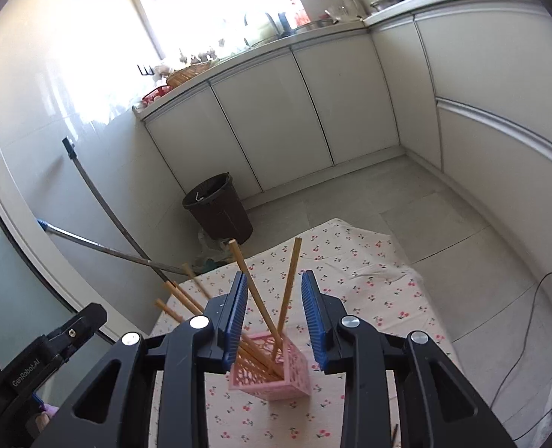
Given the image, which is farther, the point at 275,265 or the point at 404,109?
the point at 404,109

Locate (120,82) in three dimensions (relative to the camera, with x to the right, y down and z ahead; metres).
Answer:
(-0.791, -0.722, 0.810)

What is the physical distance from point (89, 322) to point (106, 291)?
1.932ft

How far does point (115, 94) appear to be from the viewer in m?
0.767

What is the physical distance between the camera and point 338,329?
7.7 cm

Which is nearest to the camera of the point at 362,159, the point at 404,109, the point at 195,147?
the point at 404,109

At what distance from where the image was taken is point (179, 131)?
1012 millimetres

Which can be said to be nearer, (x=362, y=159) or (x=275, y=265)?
(x=275, y=265)

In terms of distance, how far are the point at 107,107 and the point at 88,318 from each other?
40.39 inches

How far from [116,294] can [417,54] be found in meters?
1.310

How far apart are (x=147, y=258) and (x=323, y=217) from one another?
2.418ft

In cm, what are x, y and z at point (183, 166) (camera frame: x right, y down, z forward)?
(-48.2, -30.1, 111.9)

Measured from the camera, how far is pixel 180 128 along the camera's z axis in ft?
3.283

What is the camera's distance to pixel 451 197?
76.3 centimetres

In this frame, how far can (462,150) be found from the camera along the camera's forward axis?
1.897 ft

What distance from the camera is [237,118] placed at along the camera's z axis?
3.279 feet

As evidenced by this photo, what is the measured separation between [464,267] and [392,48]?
893mm

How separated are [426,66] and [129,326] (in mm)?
1227

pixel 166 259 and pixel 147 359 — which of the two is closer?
pixel 147 359

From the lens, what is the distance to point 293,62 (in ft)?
2.795

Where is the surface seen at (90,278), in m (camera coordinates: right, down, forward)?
(-0.537, 0.161, 0.496)

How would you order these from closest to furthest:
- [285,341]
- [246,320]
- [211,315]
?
1. [211,315]
2. [285,341]
3. [246,320]

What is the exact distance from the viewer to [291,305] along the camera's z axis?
40.0cm
